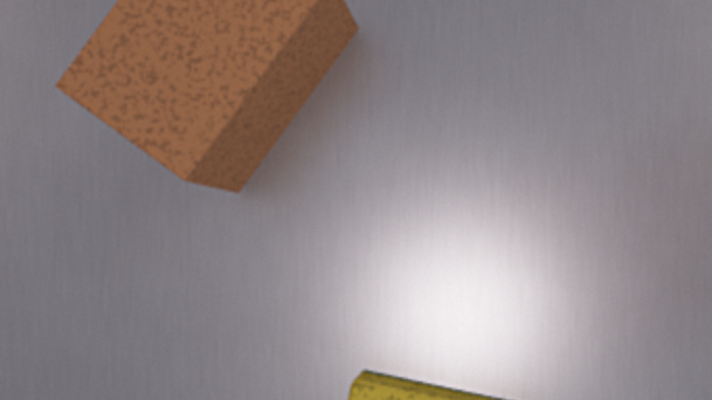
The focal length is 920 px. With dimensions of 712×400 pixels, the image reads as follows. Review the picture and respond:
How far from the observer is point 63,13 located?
1.627ft

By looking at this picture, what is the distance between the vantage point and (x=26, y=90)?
19.54 inches

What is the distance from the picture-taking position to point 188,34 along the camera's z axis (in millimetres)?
394

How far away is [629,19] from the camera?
458 millimetres

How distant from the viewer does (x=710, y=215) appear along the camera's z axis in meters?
0.448

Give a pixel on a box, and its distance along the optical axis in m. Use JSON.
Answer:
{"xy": [213, 46], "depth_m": 0.392}

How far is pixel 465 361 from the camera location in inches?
18.13
